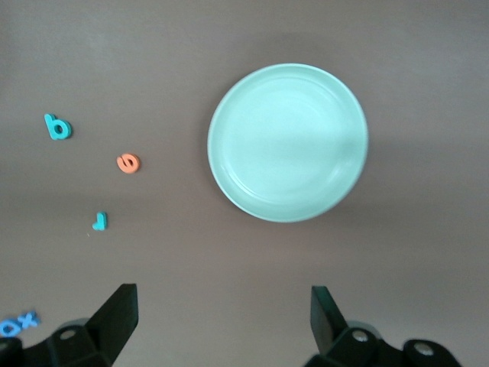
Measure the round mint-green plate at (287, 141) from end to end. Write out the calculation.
True size ~ 19.9 cm
Opposite edges: (208, 142), (367, 142)
Apparent size = 367 - 208 = 159 px
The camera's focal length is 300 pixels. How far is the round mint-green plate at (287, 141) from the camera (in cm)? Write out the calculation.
Distance from the camera = focal length * true size / apparent size = 300 * 19.9 / 159 = 37.5 cm
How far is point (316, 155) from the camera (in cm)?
39.4
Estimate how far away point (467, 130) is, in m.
0.393
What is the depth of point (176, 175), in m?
0.402
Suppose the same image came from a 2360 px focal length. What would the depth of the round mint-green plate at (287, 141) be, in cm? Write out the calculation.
Distance from the camera = focal length * true size / apparent size = 2360 * 19.9 / 159 = 295.4 cm
